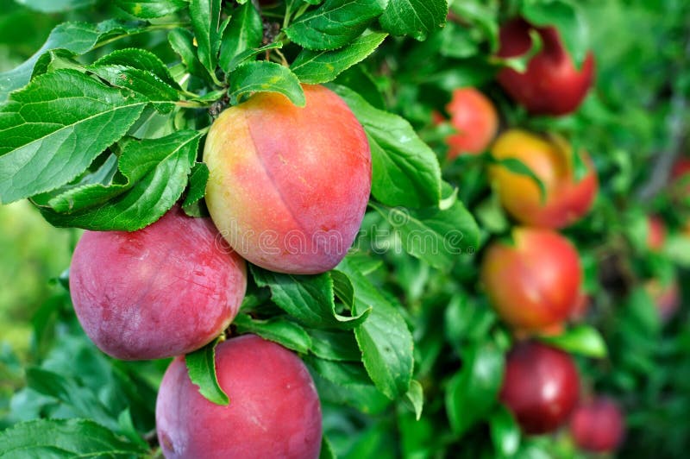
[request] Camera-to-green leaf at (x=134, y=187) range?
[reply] about 11.2 inches
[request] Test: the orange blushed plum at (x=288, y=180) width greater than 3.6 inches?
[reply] no
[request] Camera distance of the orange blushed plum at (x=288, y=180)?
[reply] about 11.3 inches
